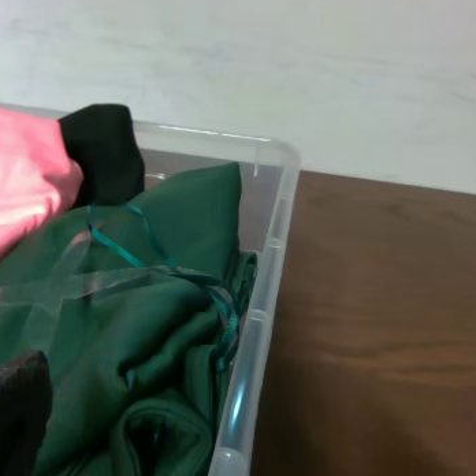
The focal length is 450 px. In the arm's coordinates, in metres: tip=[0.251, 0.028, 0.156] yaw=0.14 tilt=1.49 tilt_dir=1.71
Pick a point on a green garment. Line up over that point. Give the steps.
Green garment: at (126, 337)
Where the gripper would land: below the picture
Offset right in the picture ≈ -0.041 m
Offset up in the picture ≈ 0.033 m
Picture right, in the arm's axes = (cos(yaw), sin(yaw)) = (cos(0.14), sin(0.14)) = (0.990, 0.140)
Picture up, in the arm's axes = (-sin(yaw), cos(yaw)) = (-0.140, 0.990)
Move = offset right · picture right + offset up · picture up = -0.041 · (0.990, 0.140) + 0.033 · (-0.140, 0.990) = (-0.045, 0.027) m
New position = tip + move = (0.251, 0.028) + (-0.045, 0.027) = (0.206, 0.055) m
Distance to move = √((-0.045)² + 0.027²) = 0.052 m
Lined up to begin with (within 0.02 m)? 0.052 ≥ 0.02, so no
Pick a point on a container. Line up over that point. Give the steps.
Container: at (248, 149)
Where the gripper would land: below the picture
Offset right in the picture ≈ -0.014 m
Offset up in the picture ≈ 0.243 m
Picture right, in the arm's axes = (cos(yaw), sin(yaw)) = (cos(0.14), sin(0.14)) = (0.990, 0.140)
Picture up, in the arm's axes = (-sin(yaw), cos(yaw)) = (-0.140, 0.990)
Move = offset right · picture right + offset up · picture up = -0.014 · (0.990, 0.140) + 0.243 · (-0.140, 0.990) = (-0.048, 0.239) m
New position = tip + move = (0.251, 0.028) + (-0.048, 0.239) = (0.203, 0.267) m
Distance to move = √((-0.048)² + 0.239²) = 0.244 m
Lined up to begin with (within 0.02 m)? 0.244 ≥ 0.02, so no
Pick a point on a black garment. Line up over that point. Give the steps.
Black garment: at (99, 126)
Where the gripper would land: below the picture
Offset right in the picture ≈ -0.118 m
Offset up in the picture ≈ 0.238 m
Picture right, in the arm's axes = (cos(yaw), sin(yaw)) = (cos(0.14), sin(0.14)) = (0.990, 0.140)
Picture up, in the arm's axes = (-sin(yaw), cos(yaw)) = (-0.140, 0.990)
Move = offset right · picture right + offset up · picture up = -0.118 · (0.990, 0.140) + 0.238 · (-0.140, 0.990) = (-0.150, 0.219) m
New position = tip + move = (0.251, 0.028) + (-0.150, 0.219) = (0.101, 0.247) m
Distance to move = √((-0.150)² + 0.219²) = 0.265 m
Lined up to begin with (within 0.02 m)? 0.265 ≥ 0.02, so no
